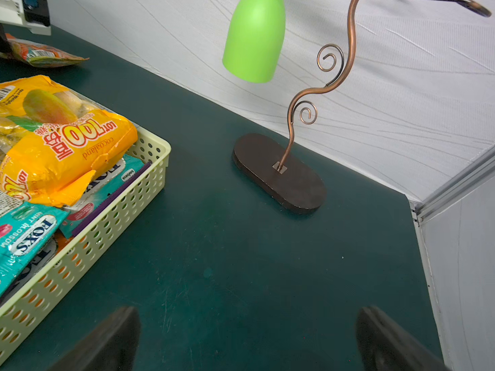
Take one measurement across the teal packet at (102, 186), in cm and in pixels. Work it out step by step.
Actual size ≈ 13.2 cm
Opposite edges: (60, 229), (133, 157)
Size in pixels = √((133 - 60)² + (229 - 157)²) = 103 px
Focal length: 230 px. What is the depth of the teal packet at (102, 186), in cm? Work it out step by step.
Distance from the camera = focal length × actual size / size in pixels = 230 × 13.2 / 103 = 29.5 cm
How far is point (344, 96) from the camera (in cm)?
50.2
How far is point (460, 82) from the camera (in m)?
0.42
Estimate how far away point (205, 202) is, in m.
0.41
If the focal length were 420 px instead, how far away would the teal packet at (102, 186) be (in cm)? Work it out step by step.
Distance from the camera = focal length × actual size / size in pixels = 420 × 13.2 / 103 = 53.8 cm
